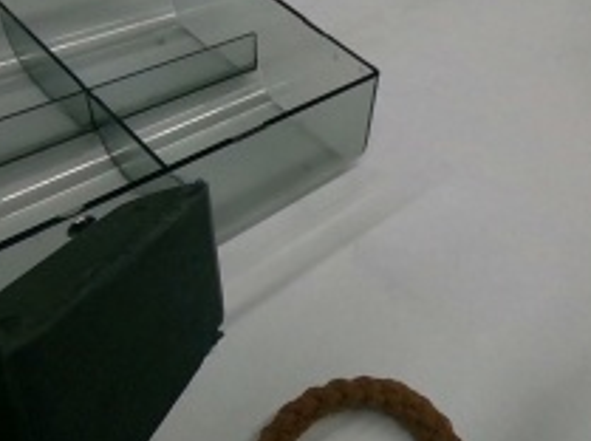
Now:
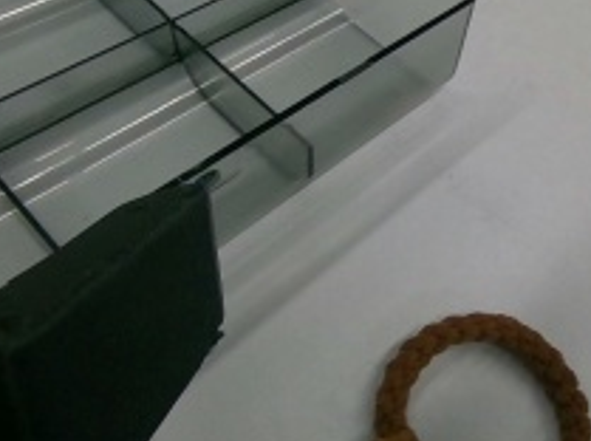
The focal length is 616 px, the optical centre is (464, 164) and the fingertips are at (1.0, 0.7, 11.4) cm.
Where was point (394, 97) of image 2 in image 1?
[305, 170]
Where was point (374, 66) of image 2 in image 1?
[272, 127]
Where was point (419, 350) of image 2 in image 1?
[298, 413]
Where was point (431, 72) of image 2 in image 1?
[340, 145]
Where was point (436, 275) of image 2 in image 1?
[329, 342]
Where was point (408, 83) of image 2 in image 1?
[319, 157]
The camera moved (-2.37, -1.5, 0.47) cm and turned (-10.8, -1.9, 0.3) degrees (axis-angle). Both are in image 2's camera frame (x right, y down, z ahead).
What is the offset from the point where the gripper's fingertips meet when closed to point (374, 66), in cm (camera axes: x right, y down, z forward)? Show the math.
Same point in image 1: (272, 127)
Lens distortion: small
With the camera's turn undone = (272, 127) rotated by (10.8, 1.9, -0.3) degrees = (288, 10)
Shift in x = 288 - 374 = -86 px
Pixels from centre = 288 - 464 = -176 px
Depth = (focal length × move right - pixels from centre × move ahead) / shift = (616 × (-2.37) - (-176) × 0.47) / (-86) = (-1459.92 - (-82.72)) / (-86) = -1377.2 / (-86) = 16.0 cm
Right of the camera = (x - centre x) × depth / focal length = (374 - 464) × 16.0 / 616 = -2.3 cm
Down from the camera = (y - centre y) × depth / focal length = (66 - 164) × 16.0 / 616 = -2.5 cm
From the fingertips = (right, down, depth) - fingertips = (-2.3, -2.5, 16.0) - (1.0, 0.7, 11.4) = (-3.3, -3.2, 4.6) cm
Would closing now pinch that exact spot? no
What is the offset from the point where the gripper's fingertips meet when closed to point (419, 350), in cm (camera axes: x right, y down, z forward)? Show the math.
Same point in image 1: (298, 413)
Lens distortion: small
With the camera's turn undone = (298, 413) rotated by (10.8, 1.9, -0.3) degrees = (329, 285)
Shift in x = 329 - 419 = -90 px
Pixels from centre = 329 - 464 = -135 px
Depth = (focal length × move right - pixels from centre × move ahead) / shift = (616 × (-2.37) - (-135) × 0.47) / (-90) = (-1459.92 - (-63.45)) / (-90) = -1396.47 / (-90) = 15.5 cm
Right of the camera = (x - centre x) × depth / focal length = (419 - 464) × 15.5 / 616 = -1.1 cm
Down from the camera = (y - centre y) × depth / focal length = (350 - 164) × 15.5 / 616 = 4.7 cm
From the fingertips = (right, down, depth) - fingertips = (-1.1, 4.7, 15.5) - (1.0, 0.7, 11.4) = (-2.1, 4.0, 4.1) cm
Would closing now pinch that exact spot? no
